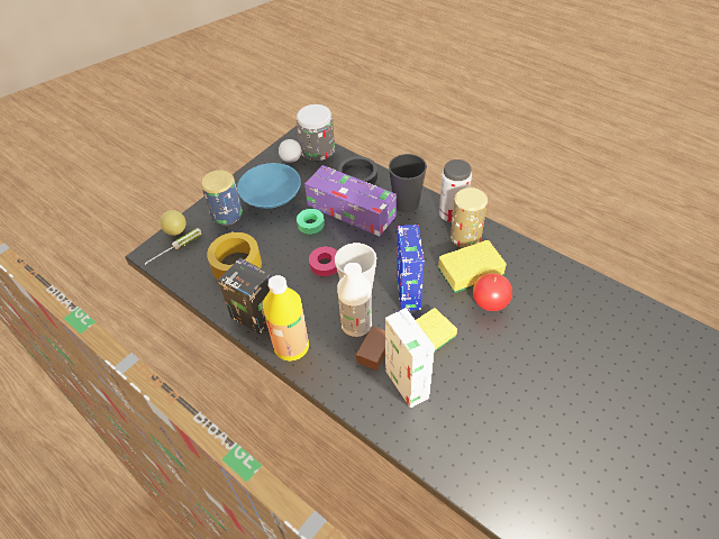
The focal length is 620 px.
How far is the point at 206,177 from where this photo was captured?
135.8 cm

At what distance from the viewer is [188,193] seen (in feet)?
9.244

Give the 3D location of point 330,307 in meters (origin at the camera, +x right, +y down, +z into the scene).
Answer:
(-0.059, 0.076, 1.259)

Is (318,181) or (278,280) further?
(318,181)

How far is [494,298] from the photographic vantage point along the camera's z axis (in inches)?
46.87

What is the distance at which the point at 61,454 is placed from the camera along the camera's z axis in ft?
6.677

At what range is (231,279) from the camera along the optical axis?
3.785ft

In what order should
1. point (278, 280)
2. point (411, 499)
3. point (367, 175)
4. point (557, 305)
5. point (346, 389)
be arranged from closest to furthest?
point (278, 280) < point (346, 389) < point (557, 305) < point (367, 175) < point (411, 499)

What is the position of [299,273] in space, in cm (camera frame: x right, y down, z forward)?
(-12.8, 0.8, 131.8)

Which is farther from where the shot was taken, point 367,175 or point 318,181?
point 367,175

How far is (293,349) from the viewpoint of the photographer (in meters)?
1.155

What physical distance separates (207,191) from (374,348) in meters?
0.511

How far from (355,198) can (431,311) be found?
0.315 metres

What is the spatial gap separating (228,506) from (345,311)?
0.578m

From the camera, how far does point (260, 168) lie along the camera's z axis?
149.4 centimetres

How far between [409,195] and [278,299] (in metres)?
0.451

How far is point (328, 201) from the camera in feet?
4.556
